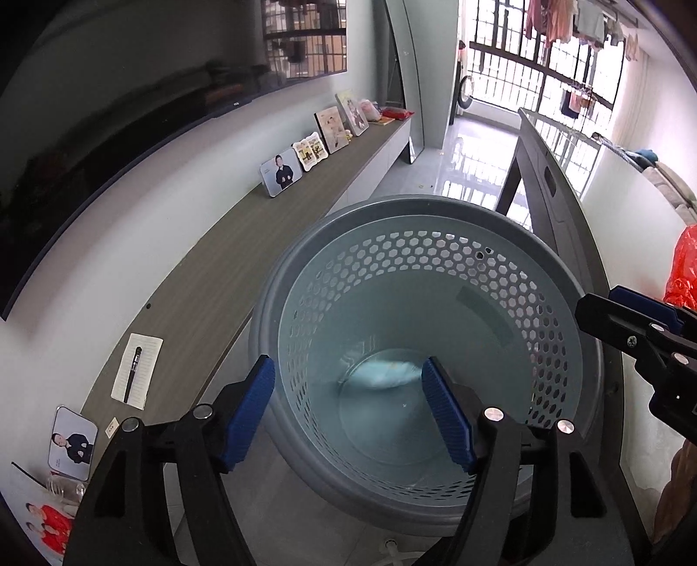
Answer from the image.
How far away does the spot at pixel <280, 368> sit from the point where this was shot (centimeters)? The z-distance from the camera to the spot at pixel <280, 368> is 15.6 centimeters.
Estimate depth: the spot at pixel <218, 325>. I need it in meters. Relative to the camera, the spot at pixel <218, 325> sits at a depth of 0.521 meters.
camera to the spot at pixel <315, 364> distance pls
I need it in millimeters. Looking through the camera, the spot at pixel <315, 364> is about 242 millimeters away.
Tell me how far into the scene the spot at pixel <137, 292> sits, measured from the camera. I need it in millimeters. The z-distance from the camera to the spot at pixel <137, 292> is 527 millimeters.
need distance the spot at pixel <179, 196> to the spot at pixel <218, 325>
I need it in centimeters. The distance of the spot at pixel <179, 196> from the spot at pixel <218, 325> is about 36.6 centimeters.
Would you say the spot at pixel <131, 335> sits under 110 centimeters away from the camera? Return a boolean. true
